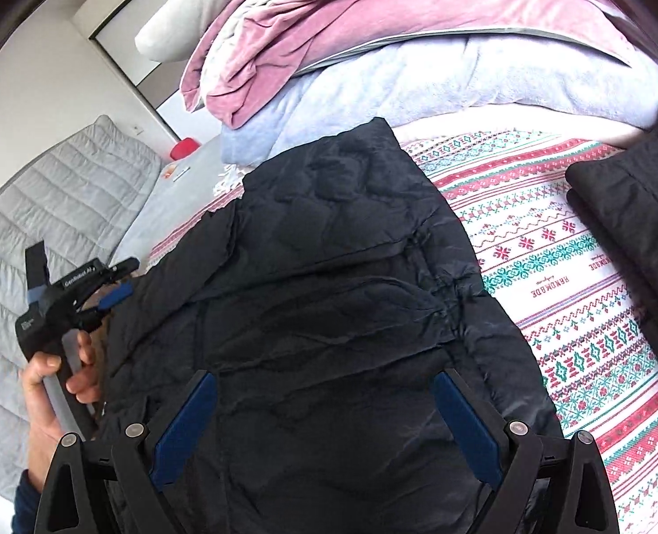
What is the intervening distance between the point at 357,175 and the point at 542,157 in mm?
250

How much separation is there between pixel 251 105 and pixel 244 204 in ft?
0.563

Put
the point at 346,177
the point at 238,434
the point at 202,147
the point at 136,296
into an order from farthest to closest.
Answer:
1. the point at 202,147
2. the point at 136,296
3. the point at 346,177
4. the point at 238,434

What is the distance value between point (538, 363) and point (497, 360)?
39mm

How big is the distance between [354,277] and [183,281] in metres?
0.309

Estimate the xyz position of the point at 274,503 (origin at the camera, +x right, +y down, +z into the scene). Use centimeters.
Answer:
(-4.0, 17.0, 14.1)

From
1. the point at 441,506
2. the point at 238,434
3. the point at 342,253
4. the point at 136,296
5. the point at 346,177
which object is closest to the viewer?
the point at 441,506

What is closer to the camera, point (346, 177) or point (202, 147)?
point (346, 177)

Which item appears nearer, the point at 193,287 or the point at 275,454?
the point at 275,454

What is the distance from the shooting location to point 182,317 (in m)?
0.347

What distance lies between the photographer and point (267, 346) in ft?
0.762

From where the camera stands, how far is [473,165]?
29.4 cm

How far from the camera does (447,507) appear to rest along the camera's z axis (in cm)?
10.5

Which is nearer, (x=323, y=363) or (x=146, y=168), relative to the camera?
(x=323, y=363)

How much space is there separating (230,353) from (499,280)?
0.856 ft

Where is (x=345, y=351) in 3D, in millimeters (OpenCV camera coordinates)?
(13, 64, 202)

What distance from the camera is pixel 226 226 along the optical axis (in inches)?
17.14

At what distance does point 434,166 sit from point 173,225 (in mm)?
675

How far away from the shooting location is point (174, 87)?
1574 millimetres

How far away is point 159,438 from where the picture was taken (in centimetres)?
5.7

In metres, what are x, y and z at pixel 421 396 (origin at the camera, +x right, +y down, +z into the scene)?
(0.062, 0.085, 0.160)

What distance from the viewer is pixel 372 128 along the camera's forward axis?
0.336 meters

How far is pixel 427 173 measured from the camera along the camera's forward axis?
0.322m
